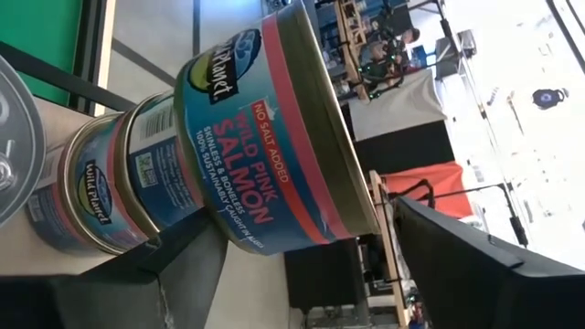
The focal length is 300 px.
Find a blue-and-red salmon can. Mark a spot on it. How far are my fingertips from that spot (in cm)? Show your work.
Where the fingertips would meet: pixel (319, 213), depth ~ 10.9 cm
Blue-and-red salmon can: pixel (266, 155), depth ~ 9.0 cm
Ahead = object depth - fingertip depth = 9.0 - 10.9 = -1.9 cm
Right of the fingertips ~ -1.8 cm
Down from the fingertips ~ -2.0 cm
Distance = sqrt(ahead**2 + right**2 + down**2) = sqrt((-1.9)**2 + (-1.8)**2 + (-2.0)**2) = 3.3 cm
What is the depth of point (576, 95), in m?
3.316
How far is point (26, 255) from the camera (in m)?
0.153
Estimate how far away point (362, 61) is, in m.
3.398
